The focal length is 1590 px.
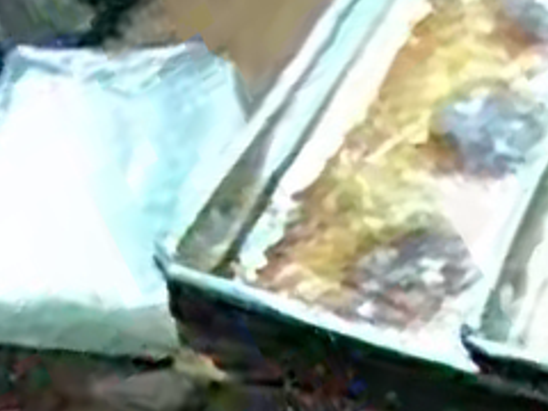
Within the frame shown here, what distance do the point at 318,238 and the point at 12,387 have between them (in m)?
0.19

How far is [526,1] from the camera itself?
2.967 ft

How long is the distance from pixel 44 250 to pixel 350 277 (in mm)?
237

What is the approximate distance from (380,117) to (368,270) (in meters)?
0.13

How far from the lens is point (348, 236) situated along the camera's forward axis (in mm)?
784

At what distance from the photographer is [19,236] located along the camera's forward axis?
0.92 meters

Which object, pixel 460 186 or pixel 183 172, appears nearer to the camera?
pixel 460 186

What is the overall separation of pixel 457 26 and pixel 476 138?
0.09m

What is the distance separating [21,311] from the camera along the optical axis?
0.86 metres

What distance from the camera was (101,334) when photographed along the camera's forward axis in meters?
0.85

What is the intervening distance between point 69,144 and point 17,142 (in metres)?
0.03

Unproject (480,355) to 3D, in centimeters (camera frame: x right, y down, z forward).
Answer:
(8.3, 6.0, 63.7)

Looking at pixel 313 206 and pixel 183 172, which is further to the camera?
pixel 183 172

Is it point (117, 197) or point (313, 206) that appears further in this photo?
point (117, 197)

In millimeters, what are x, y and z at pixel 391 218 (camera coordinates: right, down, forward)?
(59, 6, 797)

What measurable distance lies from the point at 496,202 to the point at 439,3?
164 mm

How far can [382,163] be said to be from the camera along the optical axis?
0.84m

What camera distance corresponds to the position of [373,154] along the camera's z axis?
84.2 cm

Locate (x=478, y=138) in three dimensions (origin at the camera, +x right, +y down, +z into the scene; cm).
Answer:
(10.8, -3.6, 83.9)

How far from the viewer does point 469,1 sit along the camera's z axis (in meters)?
0.91

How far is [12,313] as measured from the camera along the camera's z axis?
2.822 feet
